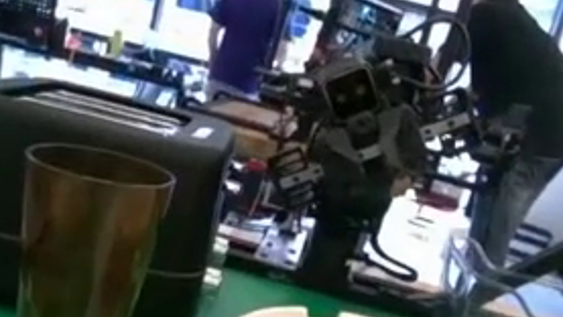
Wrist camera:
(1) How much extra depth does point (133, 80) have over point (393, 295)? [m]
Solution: approx. 3.763 m
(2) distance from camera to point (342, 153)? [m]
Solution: approx. 0.613 m
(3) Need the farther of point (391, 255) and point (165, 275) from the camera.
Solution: point (391, 255)
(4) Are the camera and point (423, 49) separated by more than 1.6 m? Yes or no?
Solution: no
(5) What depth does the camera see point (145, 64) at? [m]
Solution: approx. 4.554 m
